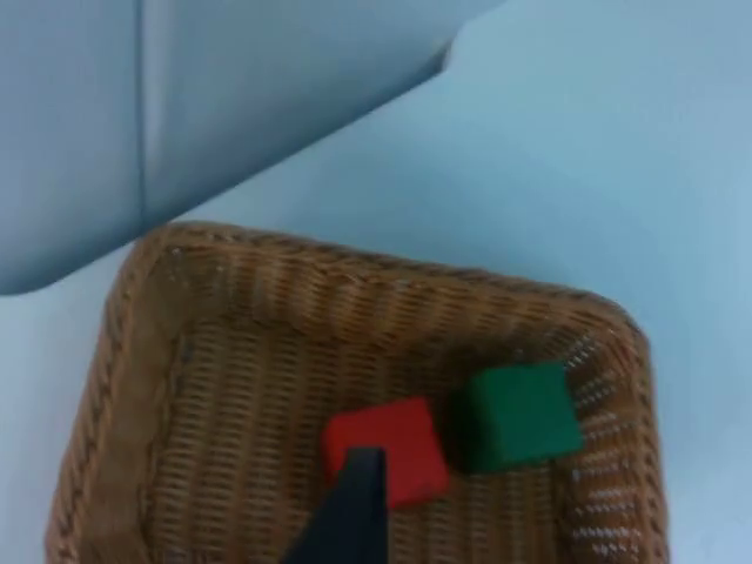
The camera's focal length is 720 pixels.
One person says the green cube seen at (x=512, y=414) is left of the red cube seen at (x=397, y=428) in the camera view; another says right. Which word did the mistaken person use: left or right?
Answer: left
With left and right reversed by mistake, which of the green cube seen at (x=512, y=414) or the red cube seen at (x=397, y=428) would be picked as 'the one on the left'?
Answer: the green cube
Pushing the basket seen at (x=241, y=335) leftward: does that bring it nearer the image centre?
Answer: no
